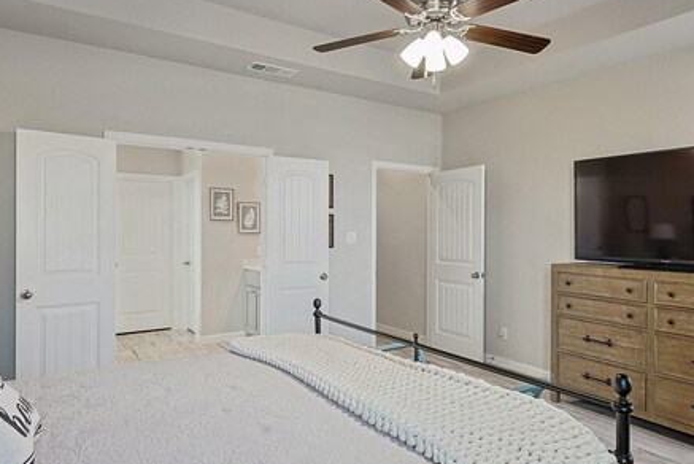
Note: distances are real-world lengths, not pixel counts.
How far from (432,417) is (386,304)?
5.01 metres

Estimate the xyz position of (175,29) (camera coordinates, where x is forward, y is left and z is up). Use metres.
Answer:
(3.38, 1.11, 1.31)

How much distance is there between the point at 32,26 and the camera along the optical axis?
3310 millimetres

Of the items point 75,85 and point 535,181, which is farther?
point 535,181

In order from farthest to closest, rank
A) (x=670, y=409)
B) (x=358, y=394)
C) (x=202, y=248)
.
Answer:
(x=202, y=248)
(x=670, y=409)
(x=358, y=394)

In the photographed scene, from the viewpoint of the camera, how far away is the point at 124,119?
3755mm

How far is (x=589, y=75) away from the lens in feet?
13.1

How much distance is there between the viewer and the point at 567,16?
3.58 meters

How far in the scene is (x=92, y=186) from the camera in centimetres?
347

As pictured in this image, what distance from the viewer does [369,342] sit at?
487 cm

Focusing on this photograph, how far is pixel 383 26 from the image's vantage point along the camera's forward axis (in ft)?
12.5

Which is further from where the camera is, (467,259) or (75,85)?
(467,259)

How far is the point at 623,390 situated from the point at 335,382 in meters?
0.94

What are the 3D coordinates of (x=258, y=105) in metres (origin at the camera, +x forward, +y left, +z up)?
(4.34, 0.74, 1.06)

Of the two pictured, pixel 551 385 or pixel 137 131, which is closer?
pixel 551 385

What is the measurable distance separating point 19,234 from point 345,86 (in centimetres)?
271

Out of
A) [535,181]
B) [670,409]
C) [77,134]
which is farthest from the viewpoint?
[535,181]

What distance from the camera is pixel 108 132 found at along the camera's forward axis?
3.67m

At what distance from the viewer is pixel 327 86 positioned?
4.52m

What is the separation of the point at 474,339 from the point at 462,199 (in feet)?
4.35

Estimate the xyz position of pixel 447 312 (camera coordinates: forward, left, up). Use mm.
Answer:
(5014, -1004, -801)

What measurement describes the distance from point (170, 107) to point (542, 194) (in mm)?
3129

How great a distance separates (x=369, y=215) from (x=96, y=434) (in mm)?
3648
